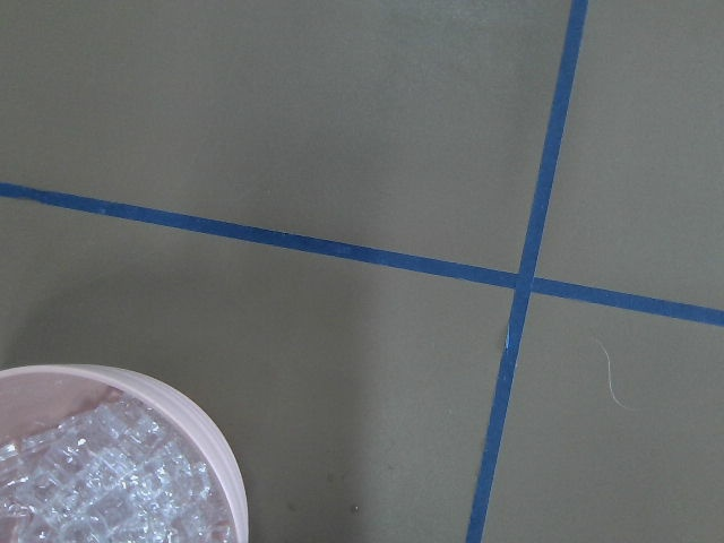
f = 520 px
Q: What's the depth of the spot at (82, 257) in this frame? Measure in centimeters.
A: around 36.4 cm
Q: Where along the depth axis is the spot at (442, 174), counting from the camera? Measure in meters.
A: around 0.343 m
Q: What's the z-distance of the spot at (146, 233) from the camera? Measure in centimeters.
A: around 36.0 cm
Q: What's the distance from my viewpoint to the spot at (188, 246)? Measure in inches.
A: around 14.1 in
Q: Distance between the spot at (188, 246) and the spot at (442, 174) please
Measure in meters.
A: around 0.179 m
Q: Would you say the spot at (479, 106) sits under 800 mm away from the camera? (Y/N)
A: Y
